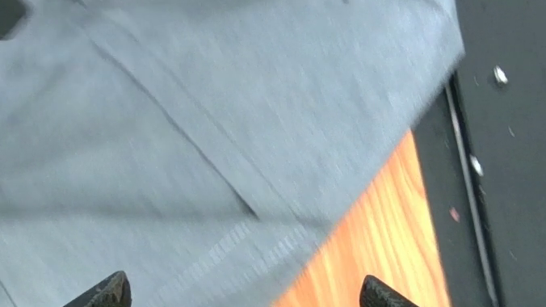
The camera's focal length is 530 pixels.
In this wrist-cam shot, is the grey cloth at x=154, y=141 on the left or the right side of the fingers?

That's left.

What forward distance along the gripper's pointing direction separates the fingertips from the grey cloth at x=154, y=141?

Roughly 0.126 meters.

